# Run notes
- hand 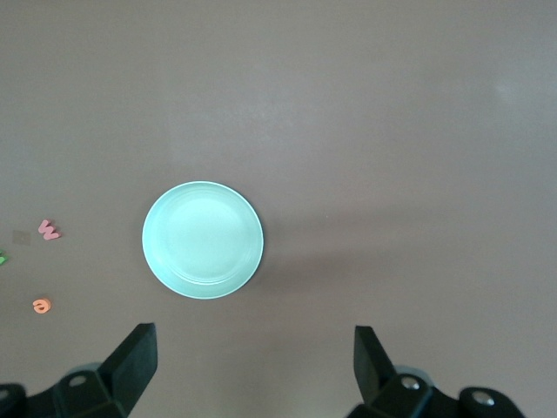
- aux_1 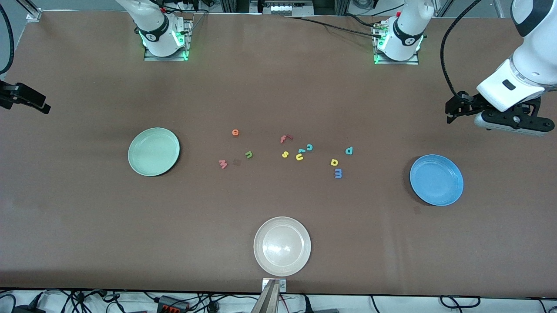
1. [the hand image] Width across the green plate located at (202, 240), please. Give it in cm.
roughly 20.2 centimeters
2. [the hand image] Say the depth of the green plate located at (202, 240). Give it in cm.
roughly 57.4 centimeters
